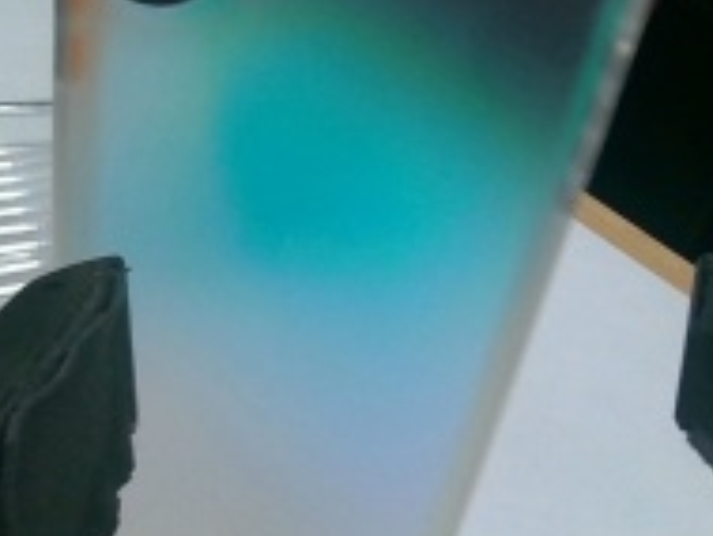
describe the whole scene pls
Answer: A translucent, slab-like object with a teal patch fading to pale blue and grey fills the middle of the view, between two dark gripper fingers. Behind it on the right are a white surface, a tan strip and a black area. On the left edge there's a pale background with some shiny horizontal ridges.
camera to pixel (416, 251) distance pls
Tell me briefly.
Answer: Approximately 5 inches.
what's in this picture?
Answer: A blurry close-up of a translucent, frosted-looking panel with a teal and blue tint, with dark gripper fingers at the left and right edges.
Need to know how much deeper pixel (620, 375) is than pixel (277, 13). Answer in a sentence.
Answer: It's 10 inches deeper.
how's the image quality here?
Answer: Blurry and low-res
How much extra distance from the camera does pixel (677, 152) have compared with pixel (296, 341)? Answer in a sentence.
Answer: Depth difference is 63 inches.
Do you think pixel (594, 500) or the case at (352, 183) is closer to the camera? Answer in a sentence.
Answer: The case at (352, 183) is in front.
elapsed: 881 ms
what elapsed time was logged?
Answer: The logged elapsed time is 881 ms.
